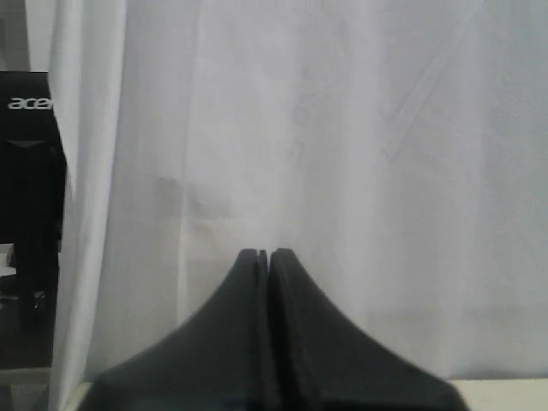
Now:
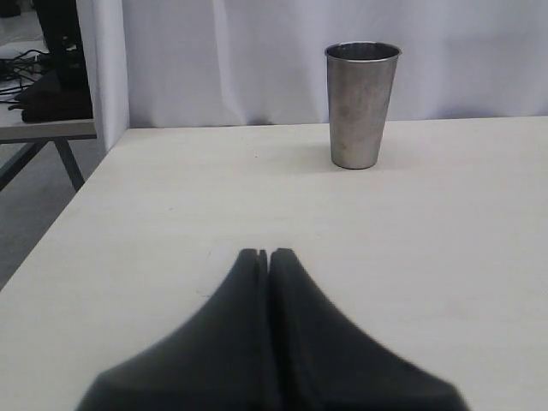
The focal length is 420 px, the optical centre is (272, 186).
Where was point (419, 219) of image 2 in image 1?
out of view
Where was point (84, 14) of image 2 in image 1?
[65, 285]
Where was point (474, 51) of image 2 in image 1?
[391, 322]
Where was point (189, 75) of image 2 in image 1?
[150, 335]
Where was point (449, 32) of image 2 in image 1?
[369, 307]
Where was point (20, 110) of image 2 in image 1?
out of view
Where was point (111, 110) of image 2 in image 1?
[71, 370]
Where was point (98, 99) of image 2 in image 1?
[61, 359]
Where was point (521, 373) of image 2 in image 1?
out of view
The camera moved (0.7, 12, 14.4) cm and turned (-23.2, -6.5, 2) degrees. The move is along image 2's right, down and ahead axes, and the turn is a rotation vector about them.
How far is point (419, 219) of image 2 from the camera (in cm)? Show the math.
Match in image 1: out of view, so can't triangulate
Depth by eye ≈ 45.2 cm
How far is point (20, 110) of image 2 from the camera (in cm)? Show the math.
Match in image 1: out of view, so can't triangulate
Depth by eye ≈ 81.3 cm
